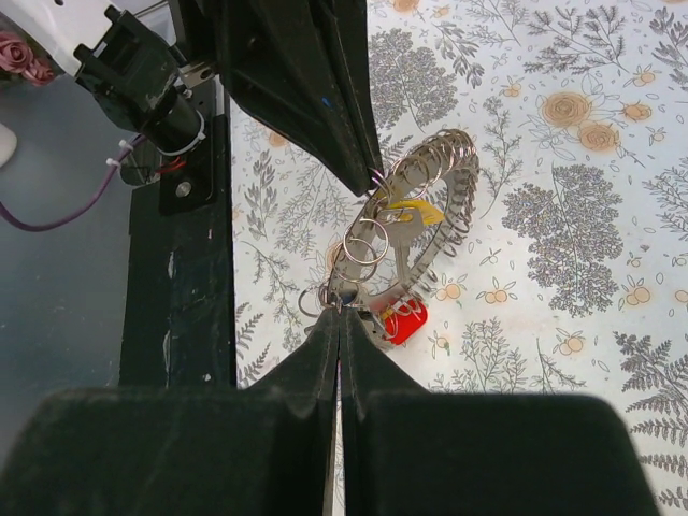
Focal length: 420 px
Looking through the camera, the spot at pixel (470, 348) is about 0.320 meters away.
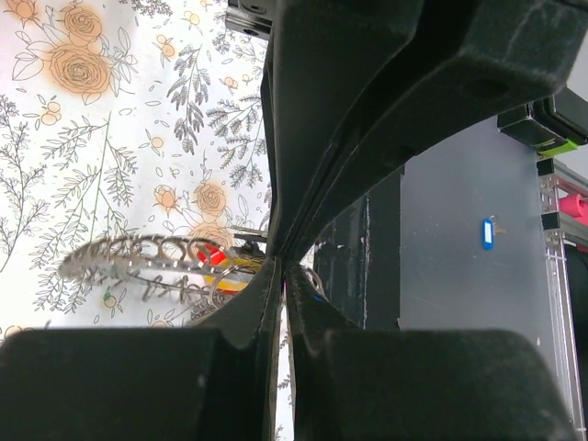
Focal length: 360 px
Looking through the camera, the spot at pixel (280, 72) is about 0.073 meters away.
